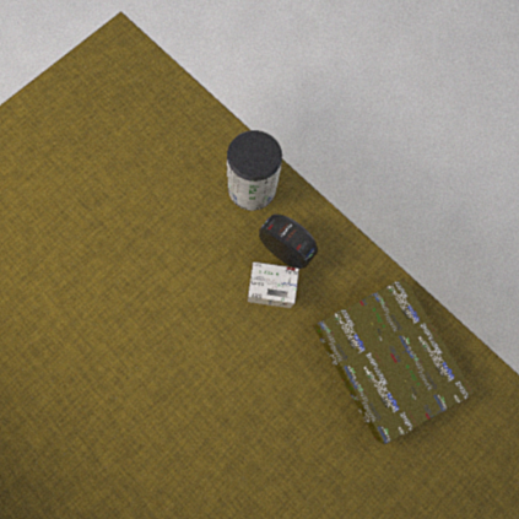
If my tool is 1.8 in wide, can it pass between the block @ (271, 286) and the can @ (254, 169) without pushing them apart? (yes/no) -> Yes
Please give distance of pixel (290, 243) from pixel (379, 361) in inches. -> 7.9
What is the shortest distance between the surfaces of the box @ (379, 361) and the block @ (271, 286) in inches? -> 1.6
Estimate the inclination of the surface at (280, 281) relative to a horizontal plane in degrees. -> 0
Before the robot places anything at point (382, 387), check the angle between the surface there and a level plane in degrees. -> 0
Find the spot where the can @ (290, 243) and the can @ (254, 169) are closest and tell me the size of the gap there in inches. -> 1.2
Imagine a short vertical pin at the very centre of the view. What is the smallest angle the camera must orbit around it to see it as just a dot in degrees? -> 15
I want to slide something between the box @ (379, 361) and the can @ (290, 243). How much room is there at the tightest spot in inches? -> 3.0
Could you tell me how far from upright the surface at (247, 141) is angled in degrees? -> 90
